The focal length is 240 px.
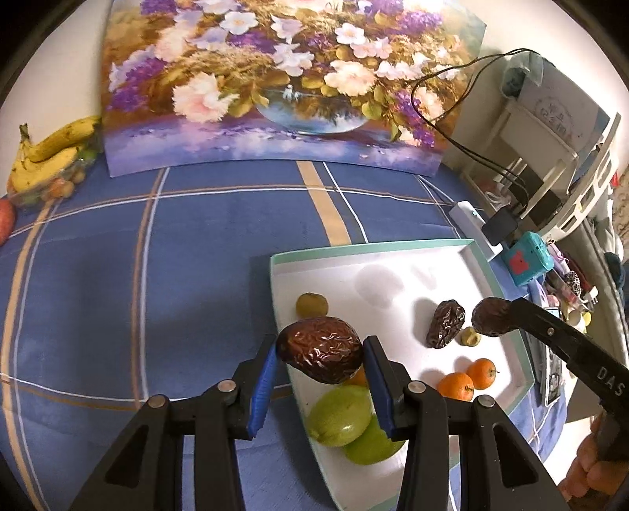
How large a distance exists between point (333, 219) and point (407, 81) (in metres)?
0.270

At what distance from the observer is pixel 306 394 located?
175mm

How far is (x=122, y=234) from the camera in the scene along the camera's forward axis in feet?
0.646

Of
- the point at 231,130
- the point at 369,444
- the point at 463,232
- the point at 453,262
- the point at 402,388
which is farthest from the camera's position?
the point at 463,232

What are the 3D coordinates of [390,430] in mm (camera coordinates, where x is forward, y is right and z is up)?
(62, 23, -48)

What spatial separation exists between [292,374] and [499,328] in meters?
0.162

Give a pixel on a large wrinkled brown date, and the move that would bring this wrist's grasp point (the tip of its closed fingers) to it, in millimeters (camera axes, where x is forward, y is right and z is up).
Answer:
[320,360], offset (-30, 2, -2)

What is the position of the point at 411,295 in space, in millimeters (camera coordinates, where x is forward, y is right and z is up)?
(253, 104, -21)

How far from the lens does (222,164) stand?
11.47 inches

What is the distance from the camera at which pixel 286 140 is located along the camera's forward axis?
306 mm

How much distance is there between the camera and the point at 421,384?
0.074 meters

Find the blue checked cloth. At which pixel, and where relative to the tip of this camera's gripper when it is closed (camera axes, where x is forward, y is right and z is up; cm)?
(157, 275), offset (5.9, -14.9, 3.5)

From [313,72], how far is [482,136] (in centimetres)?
48.5

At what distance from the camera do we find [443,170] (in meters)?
0.497

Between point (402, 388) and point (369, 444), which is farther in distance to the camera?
point (369, 444)

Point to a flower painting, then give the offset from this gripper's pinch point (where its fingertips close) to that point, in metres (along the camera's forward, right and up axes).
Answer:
(275, 87), offset (0.110, -0.055, 0.282)

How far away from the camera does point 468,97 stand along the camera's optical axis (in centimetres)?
35.3

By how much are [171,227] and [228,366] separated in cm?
15.6

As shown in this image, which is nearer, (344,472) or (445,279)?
(344,472)

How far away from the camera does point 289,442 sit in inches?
6.02
